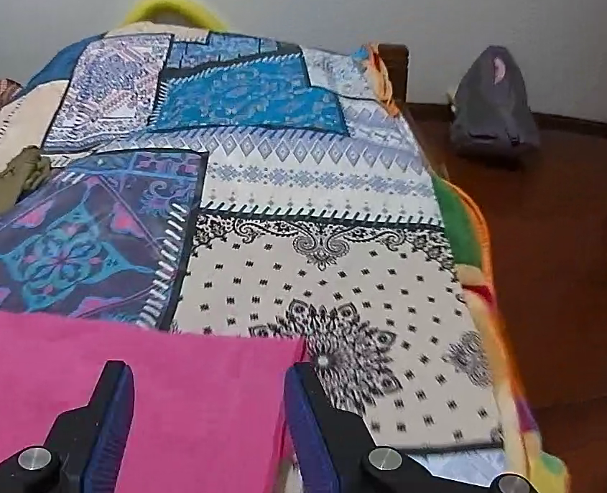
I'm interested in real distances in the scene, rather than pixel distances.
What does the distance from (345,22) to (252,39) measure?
2.788 ft

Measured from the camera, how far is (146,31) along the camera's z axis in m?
0.766

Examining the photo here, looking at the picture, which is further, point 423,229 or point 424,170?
point 424,170

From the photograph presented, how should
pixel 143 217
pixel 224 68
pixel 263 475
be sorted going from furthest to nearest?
pixel 224 68, pixel 143 217, pixel 263 475

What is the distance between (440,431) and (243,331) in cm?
15.2

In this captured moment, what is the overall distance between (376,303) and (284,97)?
30.7cm

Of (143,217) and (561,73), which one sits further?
(561,73)

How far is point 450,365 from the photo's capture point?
29.2cm

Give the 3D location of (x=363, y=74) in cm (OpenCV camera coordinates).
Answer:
(9.7, -24.9, 61.7)

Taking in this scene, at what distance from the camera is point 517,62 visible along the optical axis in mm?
1564

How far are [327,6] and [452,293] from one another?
4.554ft

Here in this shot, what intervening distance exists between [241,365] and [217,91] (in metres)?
0.436

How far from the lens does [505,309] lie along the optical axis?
1.023m

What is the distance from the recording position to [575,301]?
104.1 cm

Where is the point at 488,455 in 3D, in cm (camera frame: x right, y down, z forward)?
(12.2, 12.5, 24.0)

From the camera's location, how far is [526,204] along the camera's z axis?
1330 millimetres

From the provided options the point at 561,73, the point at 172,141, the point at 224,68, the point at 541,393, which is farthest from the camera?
the point at 561,73

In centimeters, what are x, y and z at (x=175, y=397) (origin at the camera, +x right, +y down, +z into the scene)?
(-6.6, 8.1, 22.1)

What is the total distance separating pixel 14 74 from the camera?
1427mm

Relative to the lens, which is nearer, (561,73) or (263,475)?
(263,475)

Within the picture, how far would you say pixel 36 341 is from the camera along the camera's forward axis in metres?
0.225

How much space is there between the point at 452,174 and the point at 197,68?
1.019 metres

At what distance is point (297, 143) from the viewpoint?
1.457ft
